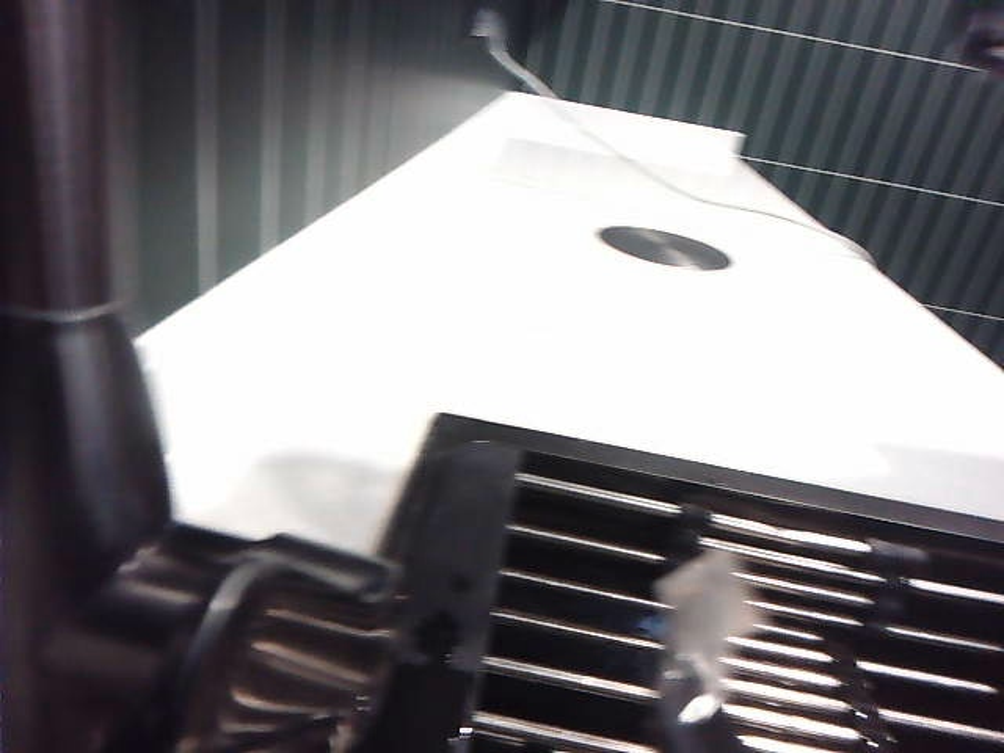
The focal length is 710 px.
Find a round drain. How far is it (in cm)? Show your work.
Pixel: (650, 243)
Edges: (599, 235), (728, 261)
Size in the image = √((728 − 599)² + (261 − 235)²) = 132 px
True size ≈ 15.7 cm
Distance from the camera = focal length × true size / size in the image = 710 × 15.7 / 132 = 84.4 cm
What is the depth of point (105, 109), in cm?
12.4
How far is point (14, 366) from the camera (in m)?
0.13
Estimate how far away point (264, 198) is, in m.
0.41
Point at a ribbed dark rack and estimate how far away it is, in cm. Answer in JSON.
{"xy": [876, 650], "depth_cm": 38.7}
